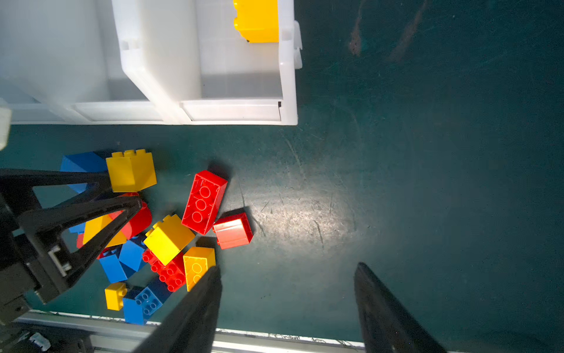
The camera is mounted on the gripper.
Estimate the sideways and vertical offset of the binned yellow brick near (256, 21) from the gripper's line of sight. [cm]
left by 2.0 / up by 11.4
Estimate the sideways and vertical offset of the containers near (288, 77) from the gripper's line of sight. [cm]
right by 0.6 / up by 7.6
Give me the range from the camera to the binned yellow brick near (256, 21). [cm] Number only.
17.0
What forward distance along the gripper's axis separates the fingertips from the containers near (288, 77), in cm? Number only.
9.3
